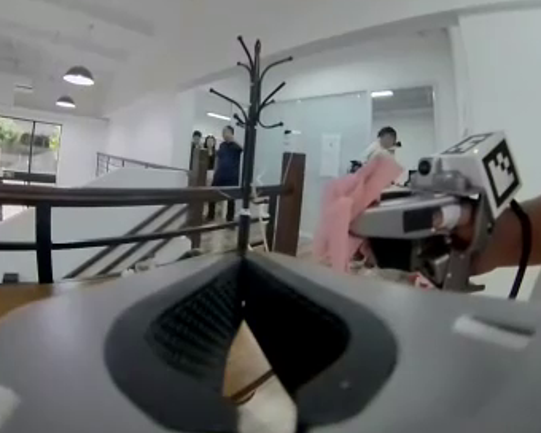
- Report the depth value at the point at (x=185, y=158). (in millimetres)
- 3726 mm
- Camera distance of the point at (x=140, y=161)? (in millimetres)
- 4145 mm
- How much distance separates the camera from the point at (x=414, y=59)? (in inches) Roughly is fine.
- 104 in
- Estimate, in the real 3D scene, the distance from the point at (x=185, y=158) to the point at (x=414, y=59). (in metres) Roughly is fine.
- 3.83 m
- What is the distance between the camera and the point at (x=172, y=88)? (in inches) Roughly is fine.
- 119 in
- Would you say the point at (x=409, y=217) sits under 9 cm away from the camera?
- Nope
